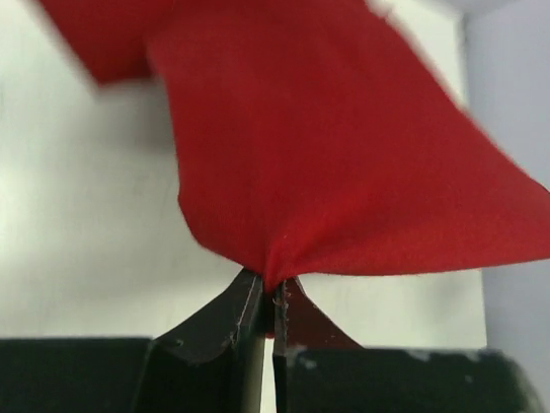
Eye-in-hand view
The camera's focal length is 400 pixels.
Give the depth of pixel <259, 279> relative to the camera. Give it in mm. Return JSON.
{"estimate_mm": 119}
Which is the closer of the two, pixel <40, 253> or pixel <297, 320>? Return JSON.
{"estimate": "pixel <297, 320>"}
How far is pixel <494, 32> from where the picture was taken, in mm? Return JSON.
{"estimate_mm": 856}
